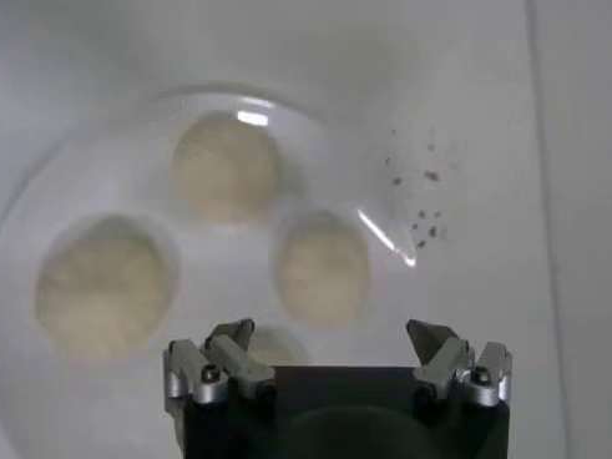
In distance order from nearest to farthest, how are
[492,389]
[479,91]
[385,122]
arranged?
[492,389], [385,122], [479,91]

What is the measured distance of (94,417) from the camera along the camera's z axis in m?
0.27

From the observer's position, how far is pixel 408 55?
381mm

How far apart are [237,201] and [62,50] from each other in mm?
166

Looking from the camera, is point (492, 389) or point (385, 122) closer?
point (492, 389)

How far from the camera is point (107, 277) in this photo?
28.3cm

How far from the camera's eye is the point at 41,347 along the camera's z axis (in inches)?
10.37

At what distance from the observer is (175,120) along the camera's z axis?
0.974 feet

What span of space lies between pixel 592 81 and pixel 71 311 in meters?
0.53

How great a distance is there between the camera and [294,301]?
1.055 ft

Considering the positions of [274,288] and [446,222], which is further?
[446,222]

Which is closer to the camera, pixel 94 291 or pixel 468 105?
pixel 94 291

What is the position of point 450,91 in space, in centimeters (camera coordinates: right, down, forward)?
(13.9, -13.2, 39.0)

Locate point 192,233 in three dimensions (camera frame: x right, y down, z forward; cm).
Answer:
(-8.4, 0.3, 30.5)

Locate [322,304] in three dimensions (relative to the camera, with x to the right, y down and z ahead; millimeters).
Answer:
(13, 60, 327)

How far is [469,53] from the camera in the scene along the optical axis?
0.40 metres

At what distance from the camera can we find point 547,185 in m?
0.41

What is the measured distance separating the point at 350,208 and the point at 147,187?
159 mm

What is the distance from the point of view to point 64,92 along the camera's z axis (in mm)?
295

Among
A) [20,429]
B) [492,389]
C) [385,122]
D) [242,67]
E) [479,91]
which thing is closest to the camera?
[492,389]

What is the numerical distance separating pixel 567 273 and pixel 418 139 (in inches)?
8.28

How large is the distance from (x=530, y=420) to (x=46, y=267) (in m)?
0.43

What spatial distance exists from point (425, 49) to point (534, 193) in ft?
0.59
